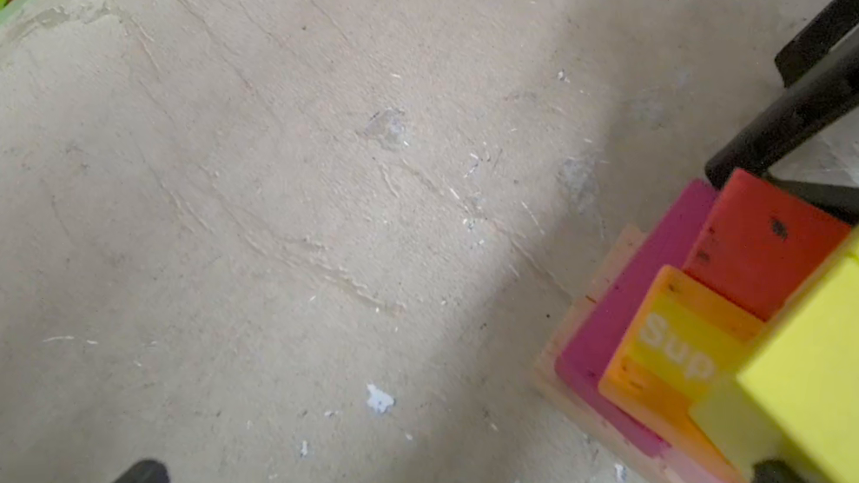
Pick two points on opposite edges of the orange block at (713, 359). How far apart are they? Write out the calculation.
Actual span ≈ 3.0 cm
Edge pixels: (664, 438), (744, 311)
Span in the image = √((744 − 664)² + (438 − 311)²) = 150 px
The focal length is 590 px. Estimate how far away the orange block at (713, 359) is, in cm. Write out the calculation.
Distance from the camera = focal length × actual span / span in the image = 590 × 3.0 / 150 = 11.8 cm
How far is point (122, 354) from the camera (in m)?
0.177
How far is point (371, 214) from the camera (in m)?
0.193
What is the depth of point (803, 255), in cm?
12.9
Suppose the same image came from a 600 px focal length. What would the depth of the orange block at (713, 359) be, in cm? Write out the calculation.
Distance from the camera = focal length × actual span / span in the image = 600 × 3.0 / 150 = 12.0 cm
